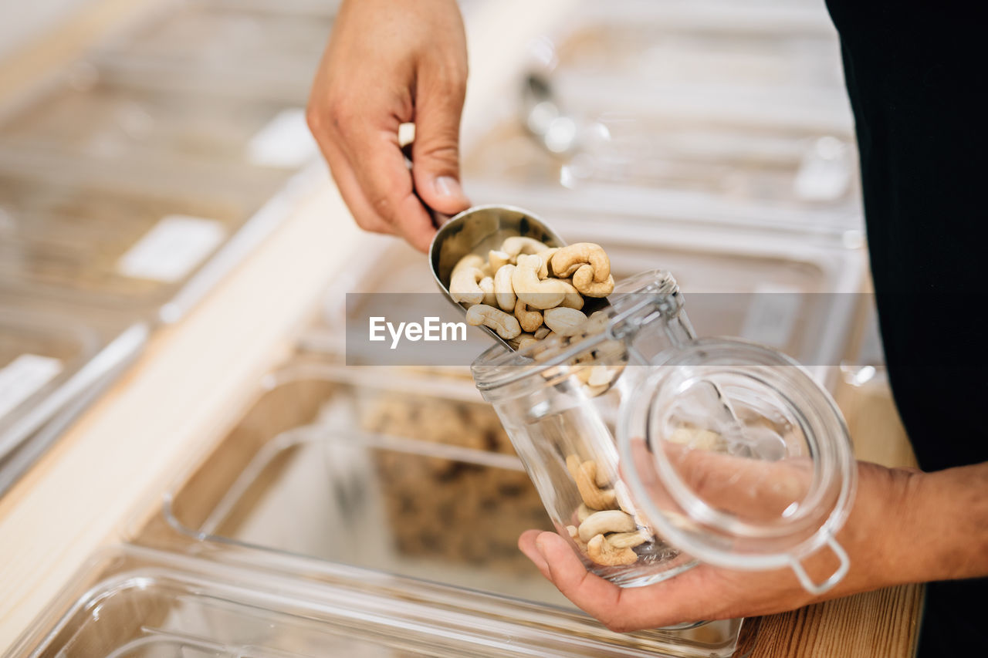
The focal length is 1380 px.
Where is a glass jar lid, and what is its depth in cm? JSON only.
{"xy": [739, 457], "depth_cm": 55.3}
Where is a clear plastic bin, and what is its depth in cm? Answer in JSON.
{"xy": [377, 488], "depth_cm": 81.4}
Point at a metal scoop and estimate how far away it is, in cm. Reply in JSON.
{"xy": [482, 240], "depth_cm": 67.5}
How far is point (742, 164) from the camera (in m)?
1.03
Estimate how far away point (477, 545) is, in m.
0.81
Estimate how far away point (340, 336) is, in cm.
81.6
